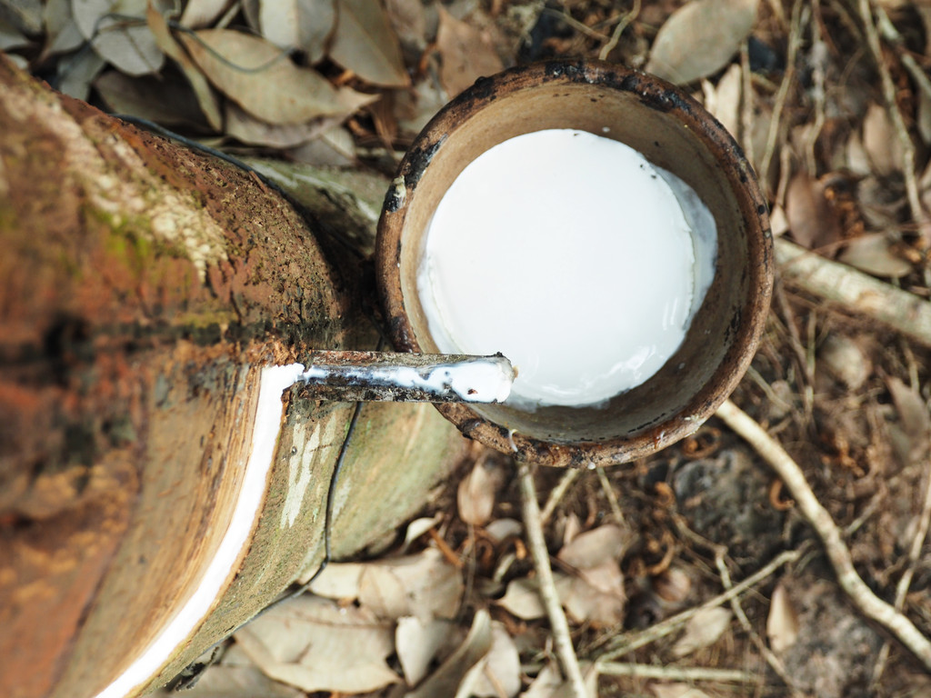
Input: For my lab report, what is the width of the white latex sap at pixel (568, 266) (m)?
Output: 0.10 meters
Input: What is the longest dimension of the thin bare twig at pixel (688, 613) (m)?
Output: 0.12 meters
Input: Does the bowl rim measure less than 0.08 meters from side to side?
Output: no
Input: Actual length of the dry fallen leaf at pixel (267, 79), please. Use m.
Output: 0.08 meters
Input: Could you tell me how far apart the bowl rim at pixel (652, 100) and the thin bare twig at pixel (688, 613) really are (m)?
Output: 0.28 meters
